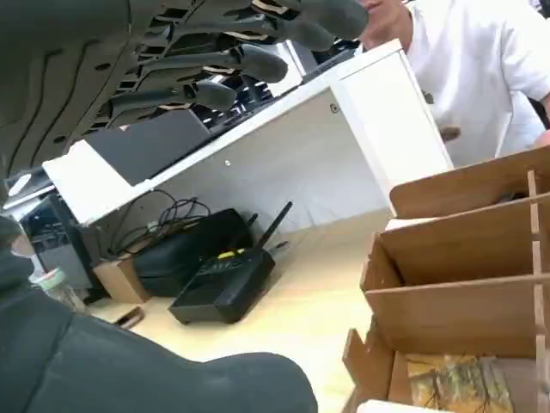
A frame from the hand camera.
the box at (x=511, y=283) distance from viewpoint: 18.9 centimetres.
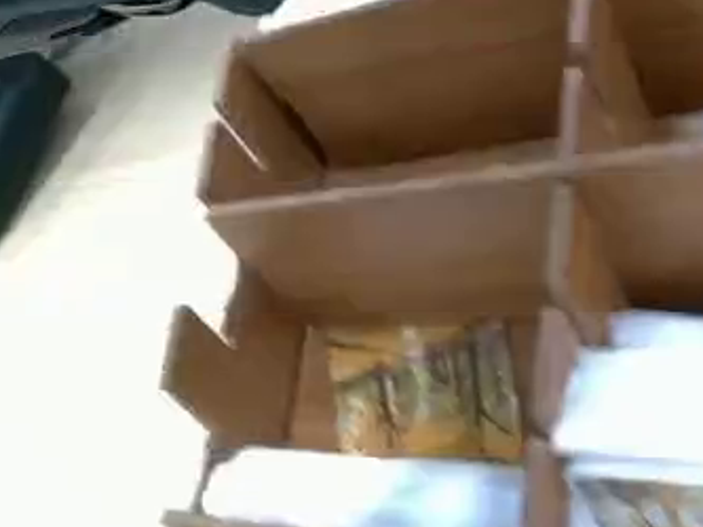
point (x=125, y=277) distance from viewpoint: 45.0 centimetres.
